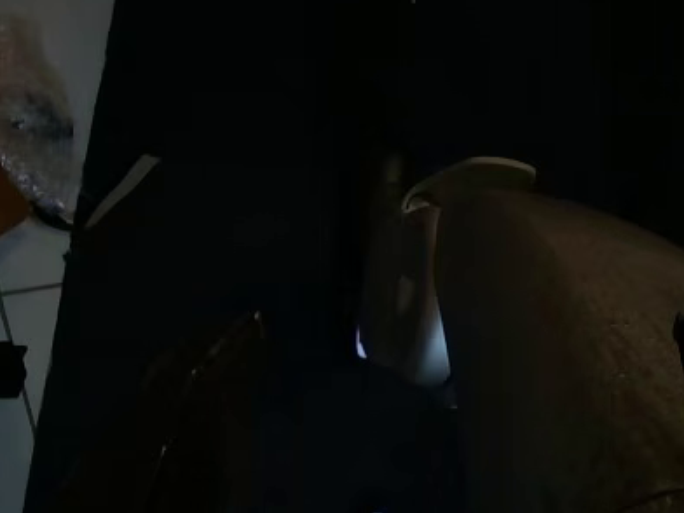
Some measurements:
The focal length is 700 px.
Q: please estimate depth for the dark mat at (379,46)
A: 62.9 cm.
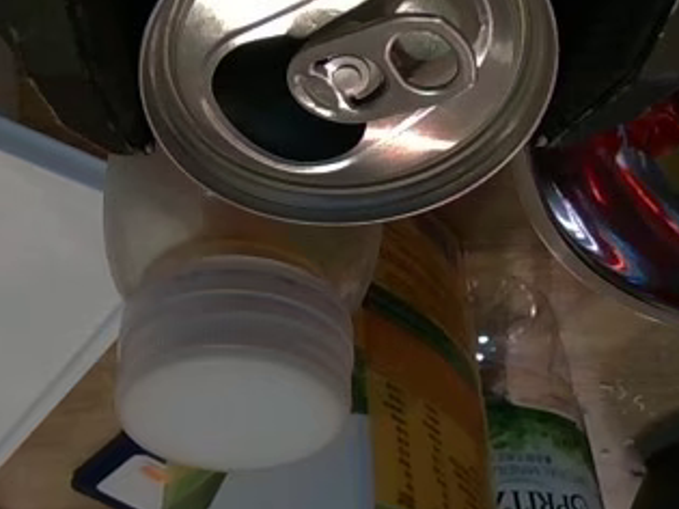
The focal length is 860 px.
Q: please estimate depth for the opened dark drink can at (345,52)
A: 8.5 cm.
